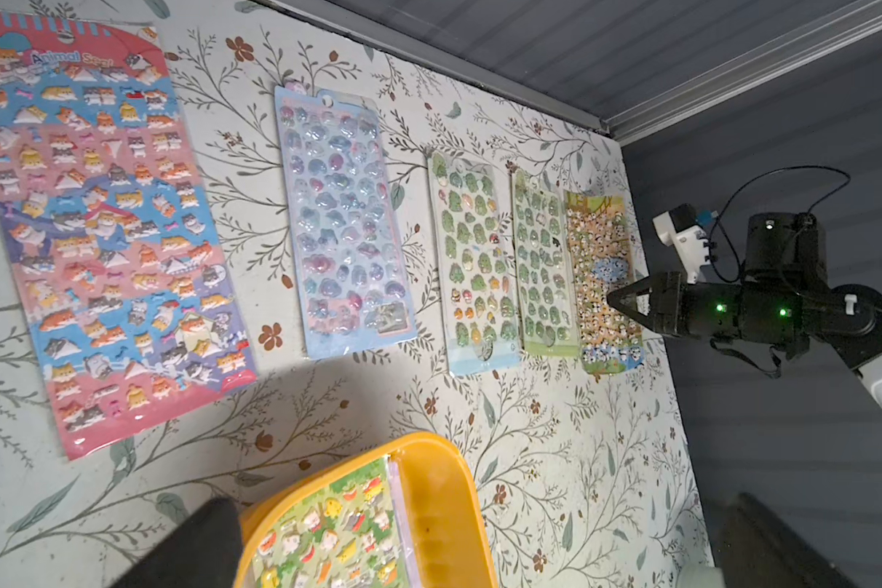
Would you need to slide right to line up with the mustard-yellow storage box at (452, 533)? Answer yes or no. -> No
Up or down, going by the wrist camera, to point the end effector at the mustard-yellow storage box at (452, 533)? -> Down
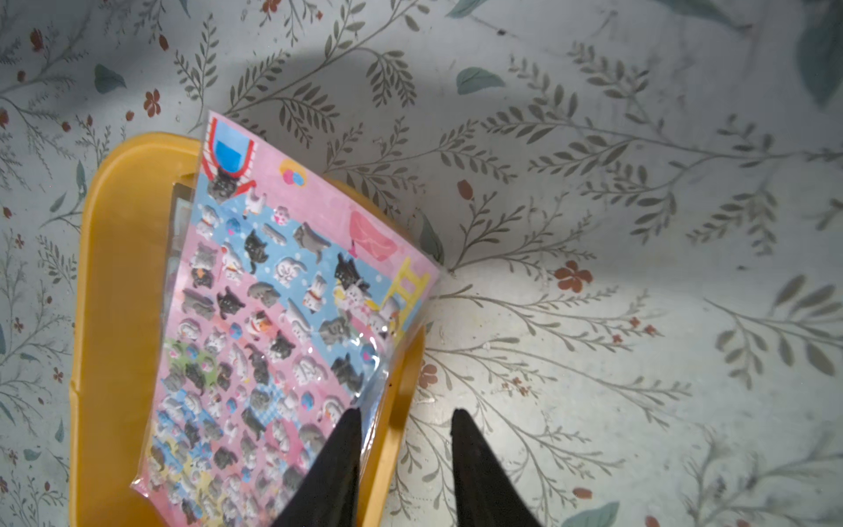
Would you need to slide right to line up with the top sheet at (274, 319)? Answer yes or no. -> No
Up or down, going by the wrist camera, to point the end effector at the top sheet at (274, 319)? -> Up
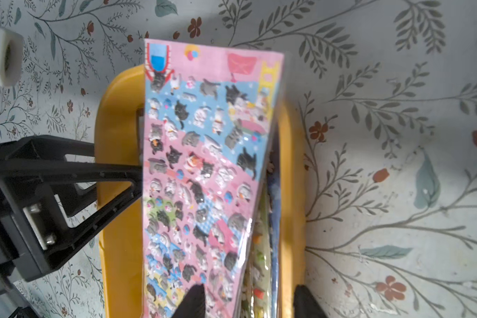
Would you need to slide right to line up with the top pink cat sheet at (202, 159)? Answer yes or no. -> No
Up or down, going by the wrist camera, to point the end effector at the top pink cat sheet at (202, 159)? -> Up
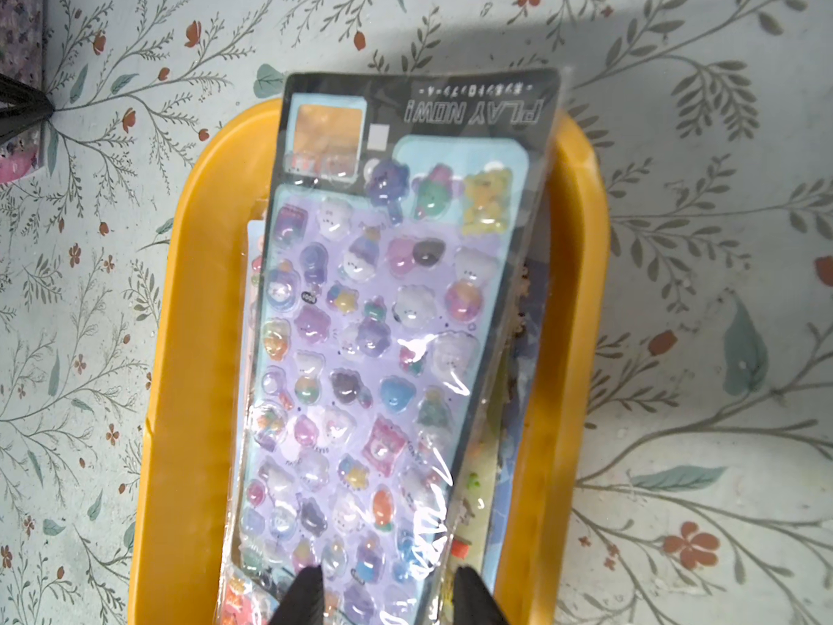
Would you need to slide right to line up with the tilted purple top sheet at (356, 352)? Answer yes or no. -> No
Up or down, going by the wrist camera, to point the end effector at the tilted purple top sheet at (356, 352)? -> Up
